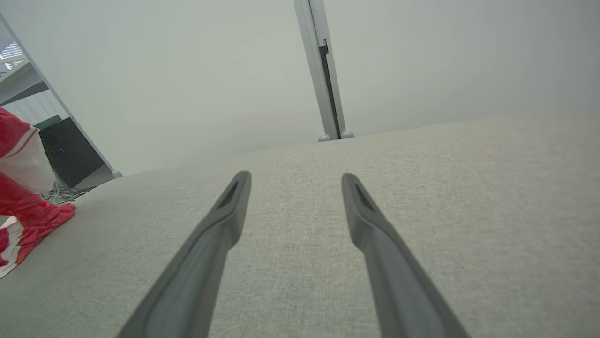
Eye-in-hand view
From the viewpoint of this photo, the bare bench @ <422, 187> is 24.4 centimetres away.
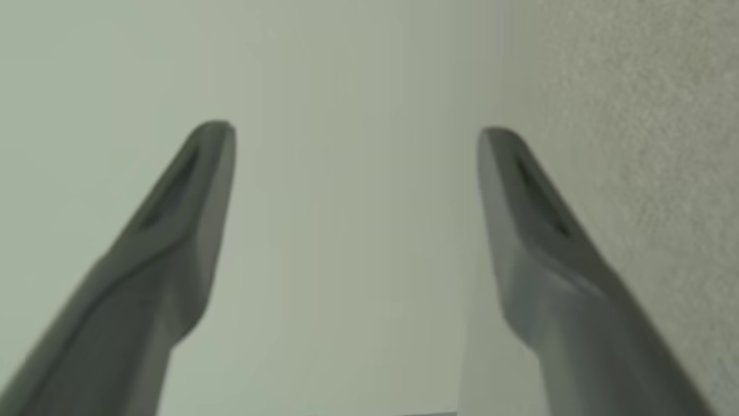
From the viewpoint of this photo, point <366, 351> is 117.7 centimetres away.
